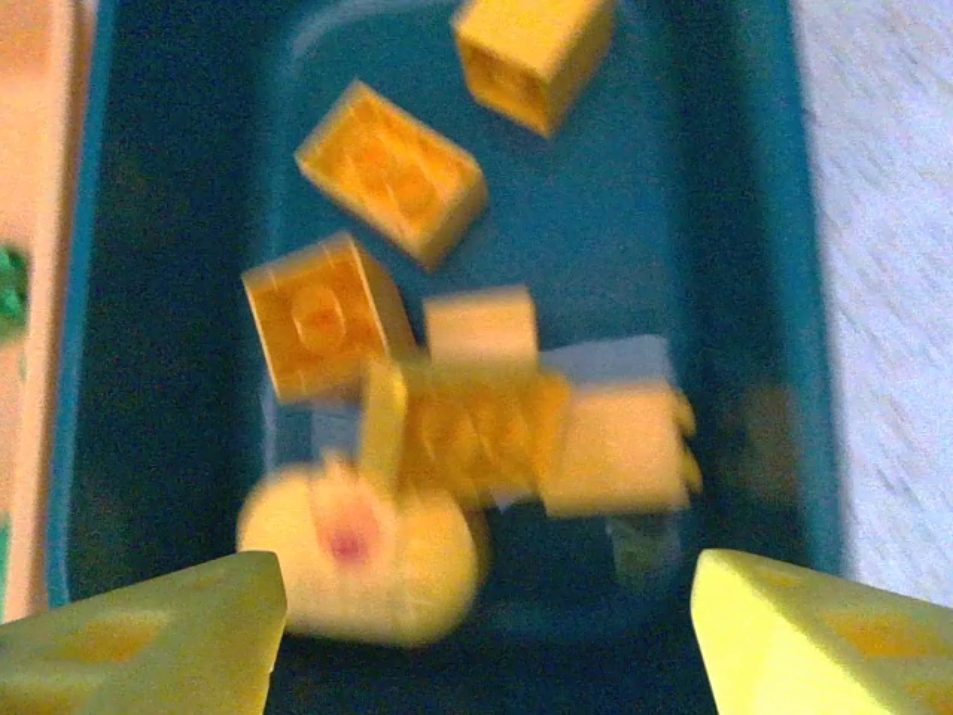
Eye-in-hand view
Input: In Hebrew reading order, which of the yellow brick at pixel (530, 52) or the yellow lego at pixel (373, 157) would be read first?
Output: the yellow brick
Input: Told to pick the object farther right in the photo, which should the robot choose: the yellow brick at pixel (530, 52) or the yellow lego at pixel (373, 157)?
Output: the yellow brick
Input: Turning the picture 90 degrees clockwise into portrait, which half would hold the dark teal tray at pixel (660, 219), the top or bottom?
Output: bottom
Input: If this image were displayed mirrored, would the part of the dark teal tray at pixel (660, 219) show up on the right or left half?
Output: left
